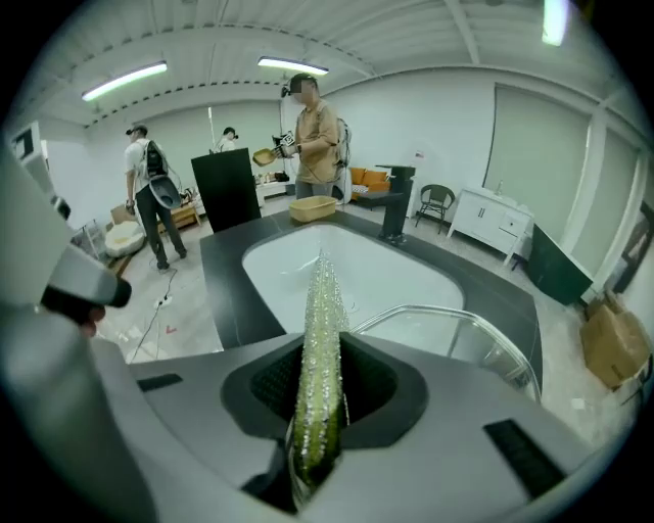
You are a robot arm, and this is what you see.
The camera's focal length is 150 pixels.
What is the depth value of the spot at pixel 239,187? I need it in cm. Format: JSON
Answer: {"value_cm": 86}
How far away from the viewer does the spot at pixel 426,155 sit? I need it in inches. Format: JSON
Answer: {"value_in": 84}
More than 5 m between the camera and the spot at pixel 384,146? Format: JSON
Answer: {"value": false}
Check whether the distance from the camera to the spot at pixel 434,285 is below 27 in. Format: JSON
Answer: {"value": true}
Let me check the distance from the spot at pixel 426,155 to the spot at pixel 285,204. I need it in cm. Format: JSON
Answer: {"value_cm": 299}
